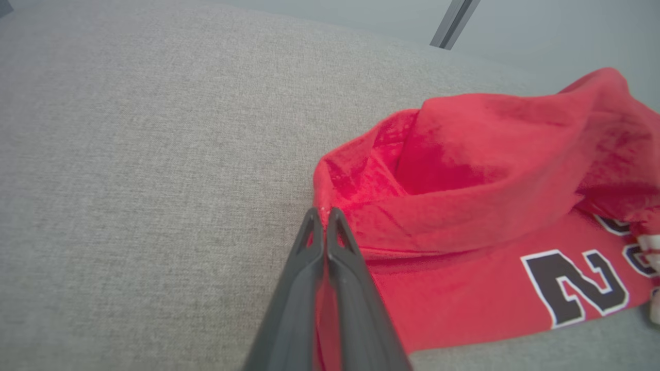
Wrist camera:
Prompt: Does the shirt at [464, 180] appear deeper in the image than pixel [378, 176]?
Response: No.

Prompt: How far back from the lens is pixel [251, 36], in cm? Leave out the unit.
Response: 24.4

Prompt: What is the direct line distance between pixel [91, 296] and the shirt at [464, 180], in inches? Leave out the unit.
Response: 7.1

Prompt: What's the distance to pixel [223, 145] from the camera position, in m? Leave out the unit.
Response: 0.158

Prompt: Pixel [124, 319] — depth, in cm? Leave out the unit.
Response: 10.3

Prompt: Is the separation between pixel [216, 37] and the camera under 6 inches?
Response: No.

